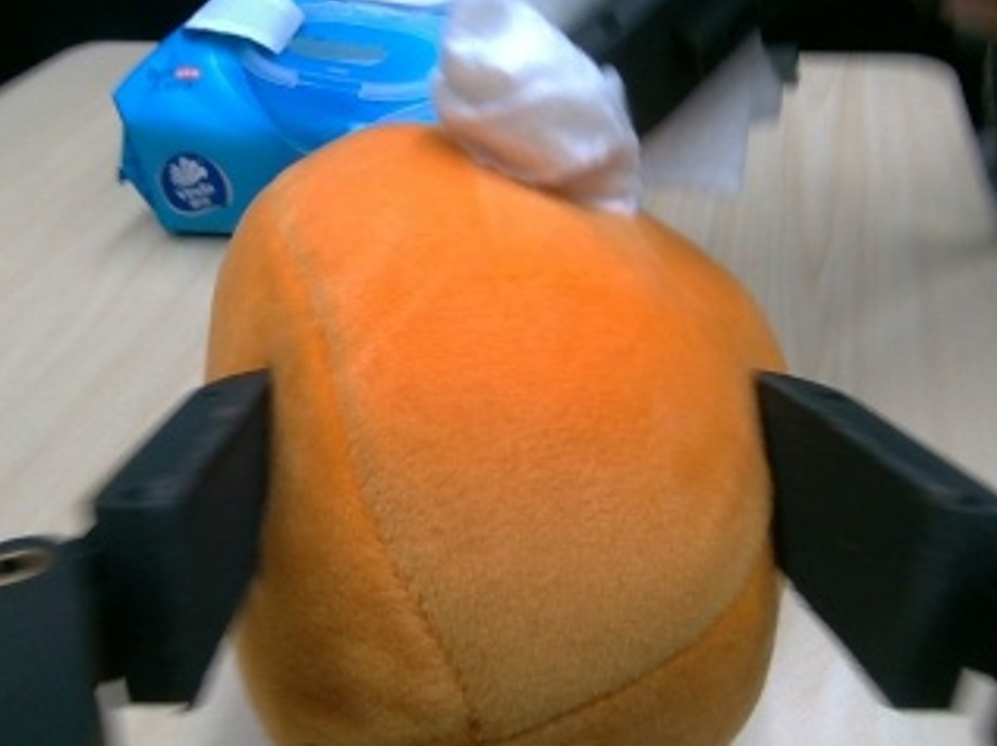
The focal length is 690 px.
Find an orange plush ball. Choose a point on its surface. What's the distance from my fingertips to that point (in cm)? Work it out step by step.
Where the fingertips would meet: pixel (507, 413), depth ≈ 11.4 cm
Orange plush ball: pixel (507, 464), depth ≈ 7.3 cm
Ahead = object depth − fingertip depth = 7.3 − 11.4 = -4.1 cm
Right of the fingertips ≈ -0.3 cm
Down from the fingertips ≈ 0.3 cm
Straight-line distance = √(ahead² + right² + down²) = √((-4.1)² + (-0.3)² + 0.3²) = 4.1 cm
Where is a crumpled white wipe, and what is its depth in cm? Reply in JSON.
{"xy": [533, 99], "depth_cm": 10.0}
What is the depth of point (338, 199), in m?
0.093
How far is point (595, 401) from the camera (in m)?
0.078
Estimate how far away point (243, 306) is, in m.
0.093
